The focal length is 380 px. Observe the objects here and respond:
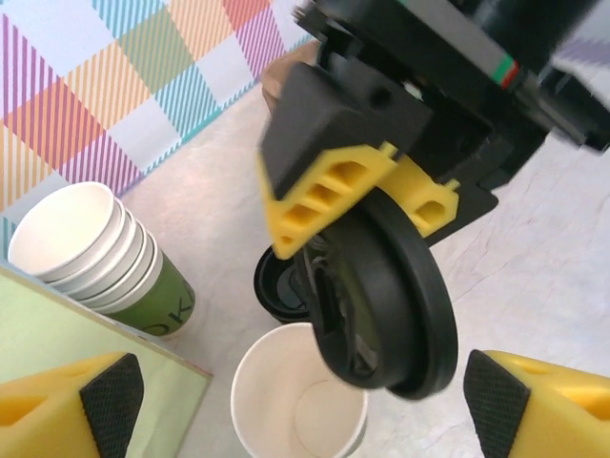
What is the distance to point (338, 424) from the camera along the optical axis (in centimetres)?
31.3

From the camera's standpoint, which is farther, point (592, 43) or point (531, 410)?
point (592, 43)

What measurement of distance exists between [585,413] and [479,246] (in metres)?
0.339

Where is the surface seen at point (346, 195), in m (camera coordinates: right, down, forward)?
(0.014, -0.010, 0.112)

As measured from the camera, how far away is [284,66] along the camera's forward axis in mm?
467

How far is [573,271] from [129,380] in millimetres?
378

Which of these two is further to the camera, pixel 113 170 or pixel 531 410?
pixel 113 170

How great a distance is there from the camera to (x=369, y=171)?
0.348 feet

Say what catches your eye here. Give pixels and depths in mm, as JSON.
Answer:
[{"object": "black lid", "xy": [391, 305], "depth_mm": 113}, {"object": "green cup", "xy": [300, 405], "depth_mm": 329}]

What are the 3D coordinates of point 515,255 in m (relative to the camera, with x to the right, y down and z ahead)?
(0.207, 0.024, 0.357)

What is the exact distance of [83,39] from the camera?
18.57 inches

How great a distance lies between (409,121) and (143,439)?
1.021 ft

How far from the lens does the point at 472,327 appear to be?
1.081ft

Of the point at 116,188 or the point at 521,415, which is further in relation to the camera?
the point at 116,188

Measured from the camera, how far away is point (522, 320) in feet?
1.058

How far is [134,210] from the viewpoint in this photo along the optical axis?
1.775 feet

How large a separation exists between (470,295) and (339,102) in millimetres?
307

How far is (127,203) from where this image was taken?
55.3cm
